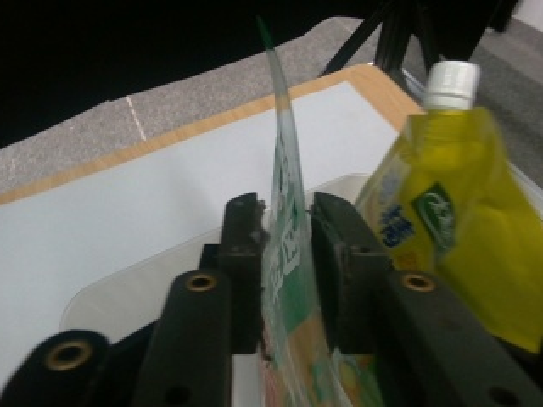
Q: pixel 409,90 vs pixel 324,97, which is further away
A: pixel 409,90
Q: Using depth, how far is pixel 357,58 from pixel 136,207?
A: 135.7 centimeters
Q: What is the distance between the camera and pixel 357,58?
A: 149.7 centimeters
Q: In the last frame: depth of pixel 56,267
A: 33.7 centimeters
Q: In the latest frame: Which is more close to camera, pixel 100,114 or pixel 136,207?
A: pixel 136,207
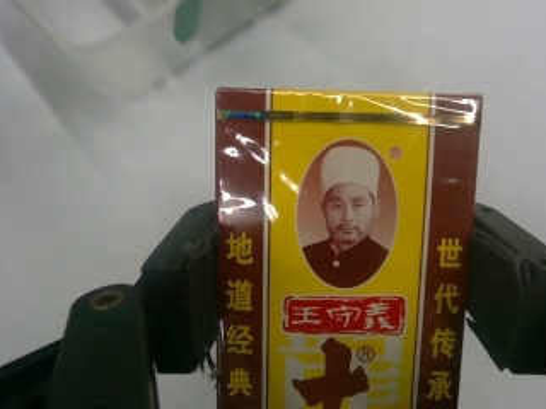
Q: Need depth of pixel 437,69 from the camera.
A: 22.8 centimeters
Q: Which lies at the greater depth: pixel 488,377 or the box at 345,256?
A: pixel 488,377
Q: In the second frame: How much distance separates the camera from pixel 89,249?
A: 21.0 centimeters
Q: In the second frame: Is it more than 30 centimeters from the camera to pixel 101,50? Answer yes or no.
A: no
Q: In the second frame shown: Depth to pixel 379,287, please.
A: 8.0 centimeters
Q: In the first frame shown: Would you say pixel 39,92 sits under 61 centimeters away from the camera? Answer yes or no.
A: no
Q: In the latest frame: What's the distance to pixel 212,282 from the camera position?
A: 8.1 centimeters
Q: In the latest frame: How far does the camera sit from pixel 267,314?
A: 8.3 centimeters
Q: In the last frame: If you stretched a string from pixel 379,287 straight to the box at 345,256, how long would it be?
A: 1.0 centimeters
